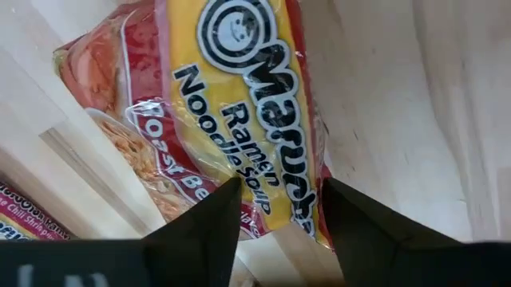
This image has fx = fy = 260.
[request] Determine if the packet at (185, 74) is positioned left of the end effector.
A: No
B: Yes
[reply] B
